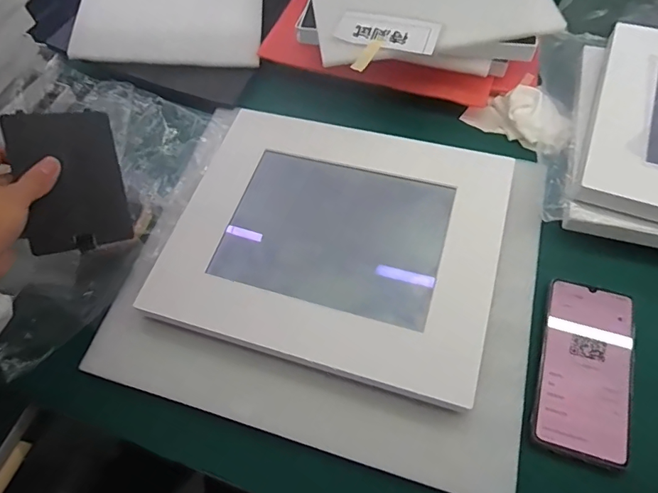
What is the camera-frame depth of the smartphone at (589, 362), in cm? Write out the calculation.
Opposite edges: (601, 289), (576, 457)
Real size across the view ~ 14.2 cm
Size in the image = sqrt((601 - 576)**2 + (457 - 289)**2) = 170 px
Focal length ~ 470 px
Depth = focal length * real size / size in the image = 470 * 14.2 / 170 = 39.3 cm
